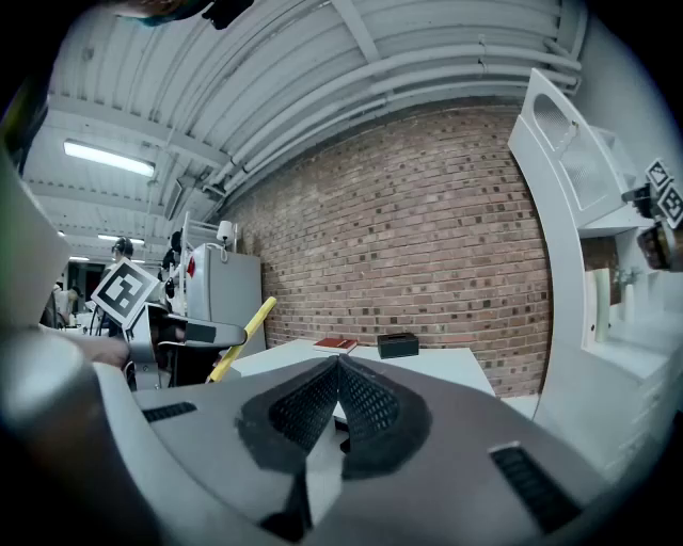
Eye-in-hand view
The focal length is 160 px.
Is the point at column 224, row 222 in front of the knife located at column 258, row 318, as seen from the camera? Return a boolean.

False

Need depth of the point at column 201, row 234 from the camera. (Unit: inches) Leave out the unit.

67.4

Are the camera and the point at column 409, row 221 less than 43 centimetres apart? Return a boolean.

False

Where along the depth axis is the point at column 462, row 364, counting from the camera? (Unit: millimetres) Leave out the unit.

555

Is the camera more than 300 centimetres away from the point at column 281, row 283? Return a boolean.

False

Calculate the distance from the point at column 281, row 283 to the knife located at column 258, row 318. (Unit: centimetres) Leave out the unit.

120.6

